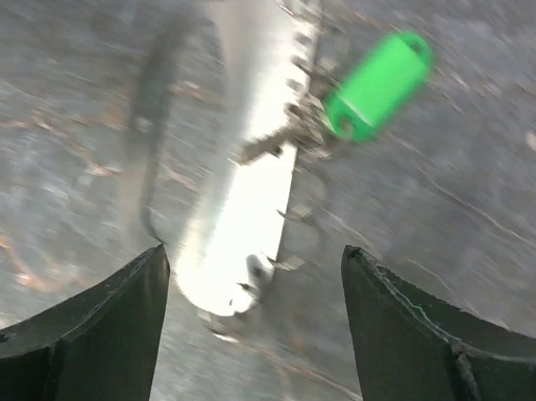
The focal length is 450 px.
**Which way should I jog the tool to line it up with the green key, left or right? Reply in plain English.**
Should be right.

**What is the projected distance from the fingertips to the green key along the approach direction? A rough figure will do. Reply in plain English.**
Looks like 7 centimeters.

